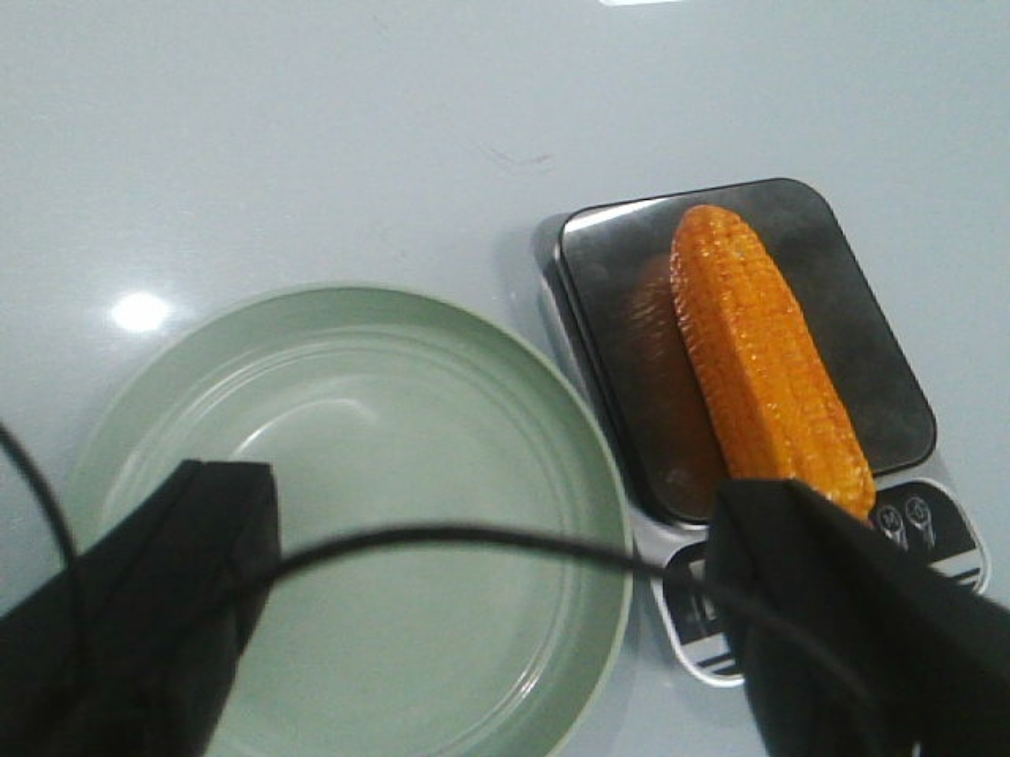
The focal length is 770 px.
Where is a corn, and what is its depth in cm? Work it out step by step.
Position in the image: (777, 410)
Edges: (702, 394), (815, 348)
Apparent size = sqrt((815 - 702)^2 + (394 - 348)^2) = 122 px
Physical size ≈ 4.4 cm
Distance from the camera = focal length * physical size / apparent size = 770 * 4.4 / 122 = 27.8 cm
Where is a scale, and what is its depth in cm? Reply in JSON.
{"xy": [608, 300], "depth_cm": 32.4}
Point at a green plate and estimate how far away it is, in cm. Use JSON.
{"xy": [395, 409], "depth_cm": 31.8}
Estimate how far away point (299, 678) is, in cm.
27.0
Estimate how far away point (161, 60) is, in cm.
37.9
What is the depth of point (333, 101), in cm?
38.8
